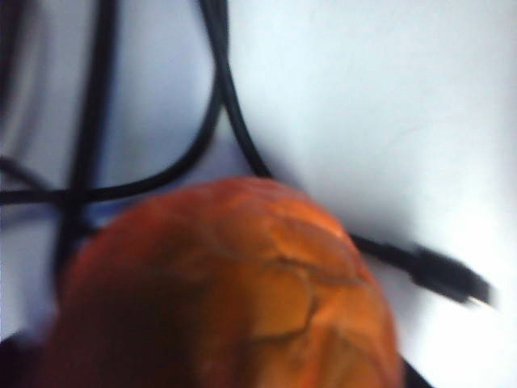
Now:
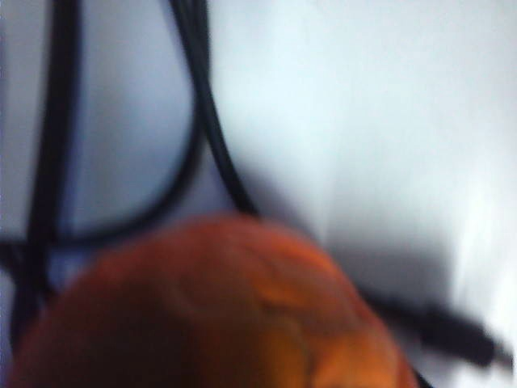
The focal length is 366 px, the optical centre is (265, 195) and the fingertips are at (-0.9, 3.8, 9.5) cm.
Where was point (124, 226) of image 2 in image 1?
[150, 185]
